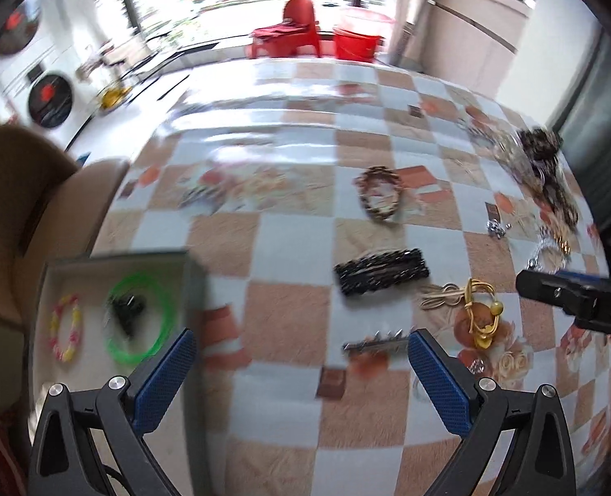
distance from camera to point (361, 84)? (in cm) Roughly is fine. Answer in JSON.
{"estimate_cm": 32}

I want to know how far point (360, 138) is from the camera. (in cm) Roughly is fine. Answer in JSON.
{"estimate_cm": 27}

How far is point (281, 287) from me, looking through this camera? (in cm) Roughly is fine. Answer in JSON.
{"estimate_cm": 20}

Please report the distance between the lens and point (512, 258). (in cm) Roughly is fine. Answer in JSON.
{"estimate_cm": 20}

